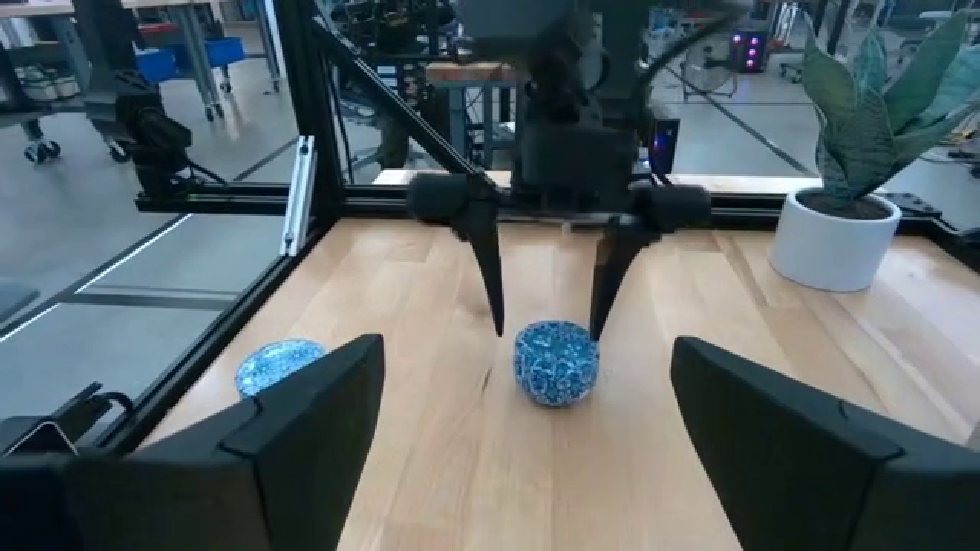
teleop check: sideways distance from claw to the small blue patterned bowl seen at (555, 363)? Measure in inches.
1.4 inches right.
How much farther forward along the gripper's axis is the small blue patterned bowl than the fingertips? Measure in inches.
About 8.0 inches.
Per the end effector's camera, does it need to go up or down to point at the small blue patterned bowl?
Down.
